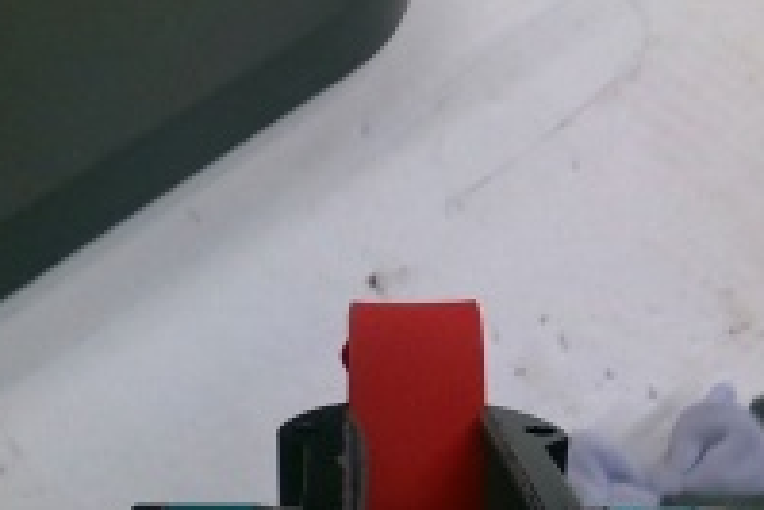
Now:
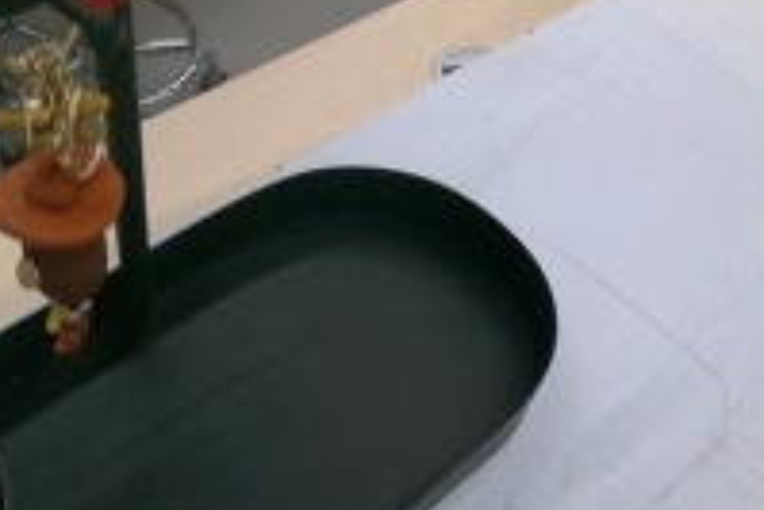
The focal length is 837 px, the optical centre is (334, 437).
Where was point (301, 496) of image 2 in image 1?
[99, 104]
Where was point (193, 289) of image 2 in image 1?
out of view
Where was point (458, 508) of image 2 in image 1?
[301, 127]
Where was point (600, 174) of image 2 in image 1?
out of view
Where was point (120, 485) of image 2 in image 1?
out of view
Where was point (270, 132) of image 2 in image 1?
out of view
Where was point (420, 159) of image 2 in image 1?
out of view
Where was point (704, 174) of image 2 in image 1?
out of view
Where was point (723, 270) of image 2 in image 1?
out of view
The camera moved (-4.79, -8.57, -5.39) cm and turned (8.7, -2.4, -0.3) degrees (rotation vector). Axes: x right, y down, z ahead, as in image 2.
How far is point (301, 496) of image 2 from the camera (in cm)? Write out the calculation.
Match in image 1: (99, 104)
Lens distortion: small
With the camera's turn undone = (99, 104) rotated by (-8.7, 2.4, 0.3) degrees = (148, 245)
Parallax in y = 245 - 496 = -251 px
Pixels from centre = 245 - 437 = -192 px
Depth = (focal length * move down - pixels from centre * move ahead) / parallax = (837 * (-8.57) - (-192) * (-5.39)) / (-251) = (-7173.09 - 1034.88) / (-251) = -8207.97 / (-251) = 32.7 cm
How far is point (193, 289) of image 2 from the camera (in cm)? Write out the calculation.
Match in image 1: out of view, so can't triangulate
Estimated depth ~ 36.6 cm
